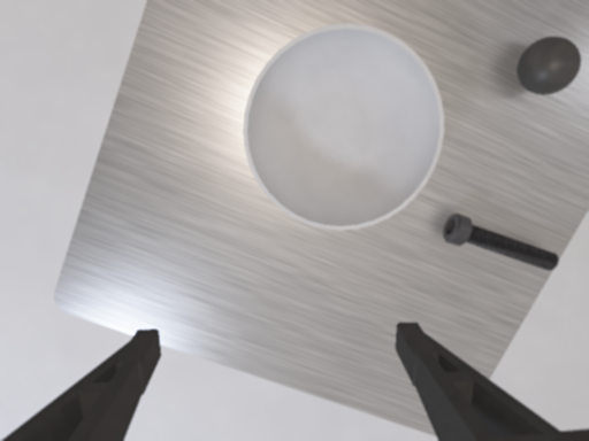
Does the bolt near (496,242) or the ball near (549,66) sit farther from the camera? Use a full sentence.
Seen from the camera, of the bolt near (496,242) and the ball near (549,66) the further one is the bolt.

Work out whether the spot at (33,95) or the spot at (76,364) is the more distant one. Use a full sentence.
Out of the spot at (33,95) and the spot at (76,364), the one further from the camera is the spot at (76,364).

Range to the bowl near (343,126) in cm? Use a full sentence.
The distance from the camera to the bowl near (343,126) is 33.0 cm.

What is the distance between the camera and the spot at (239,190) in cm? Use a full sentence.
The camera sees the spot at (239,190) at a depth of 34.2 cm.

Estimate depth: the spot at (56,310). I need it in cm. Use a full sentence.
The spot at (56,310) is at a depth of 35.8 cm.

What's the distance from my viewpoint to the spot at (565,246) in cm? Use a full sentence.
The camera is separated from the spot at (565,246) by 36.9 cm.

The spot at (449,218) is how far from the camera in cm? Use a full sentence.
Measured from the camera, the spot at (449,218) is 35.2 cm away.

